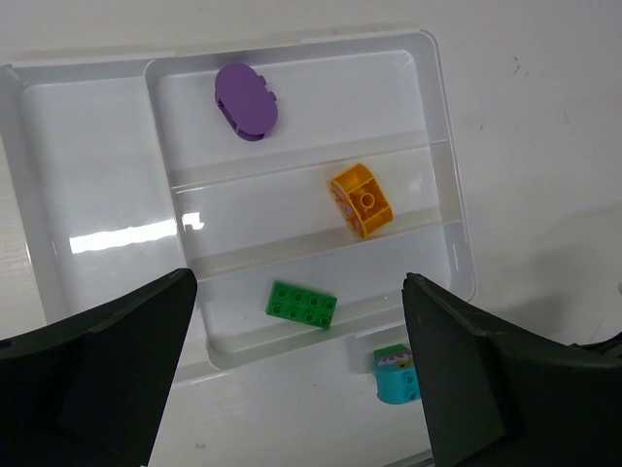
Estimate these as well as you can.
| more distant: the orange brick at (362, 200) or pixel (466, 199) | pixel (466, 199) |
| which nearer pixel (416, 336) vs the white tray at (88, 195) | pixel (416, 336) |
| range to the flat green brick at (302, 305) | 0.366 m |
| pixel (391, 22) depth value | 0.389 m |
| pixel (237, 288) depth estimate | 0.360 m |
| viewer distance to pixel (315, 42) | 0.341 m |
